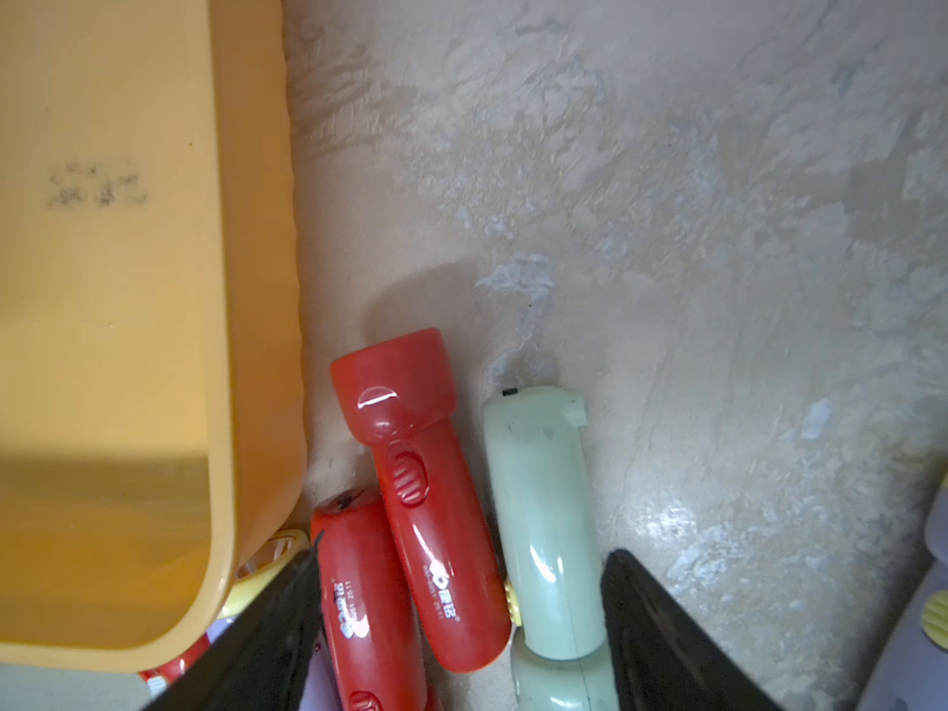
<question>How far off is the red flashlight @ (x=393, y=381) from the hand's fingertips? (Unit: centimeters) Reply in plain English.</question>
<answer>The distance separating the red flashlight @ (x=393, y=381) from the fingertips is 6.7 centimeters.</answer>
